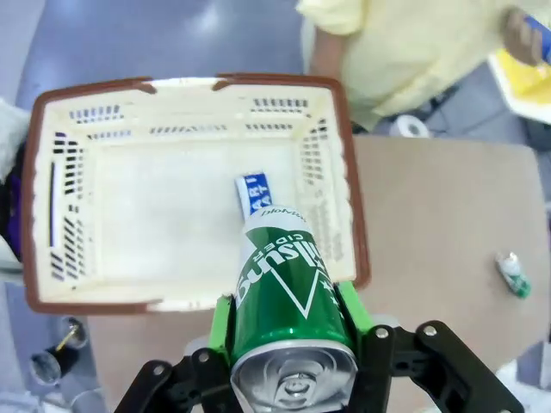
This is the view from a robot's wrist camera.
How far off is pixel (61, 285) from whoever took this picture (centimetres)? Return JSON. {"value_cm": 31.3}
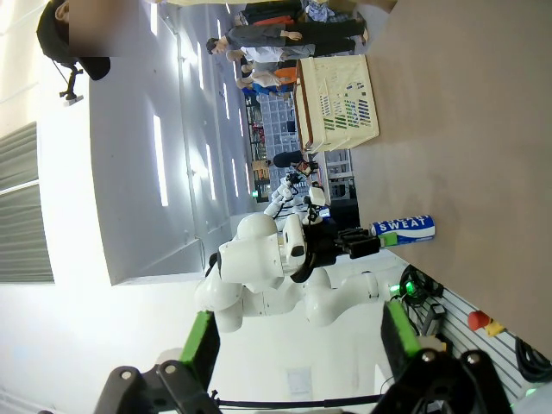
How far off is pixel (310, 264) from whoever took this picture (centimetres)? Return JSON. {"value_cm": 57.4}
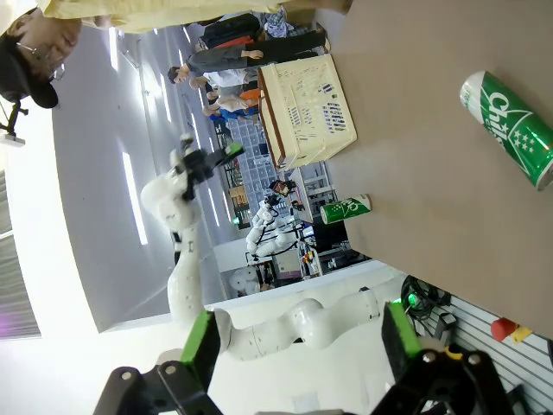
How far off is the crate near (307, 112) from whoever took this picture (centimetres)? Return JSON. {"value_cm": 74.1}
